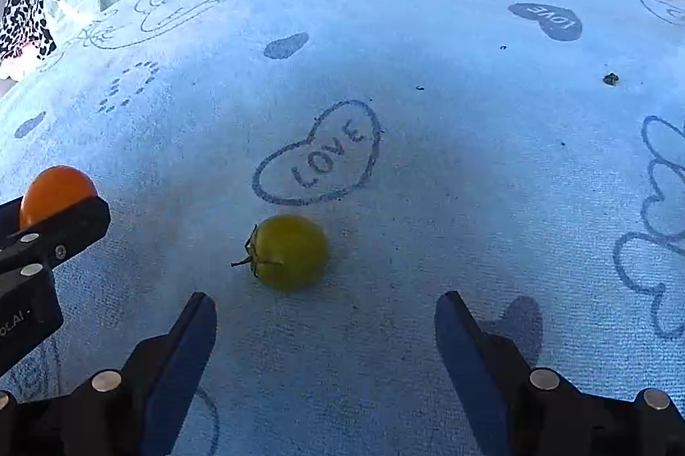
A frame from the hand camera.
Operator: the green tomato how wide
A rough figure will do.
Robot: about 3 cm
Operator: What is the distance between the camera and the orange? A rough figure will do.
Robot: about 15 cm
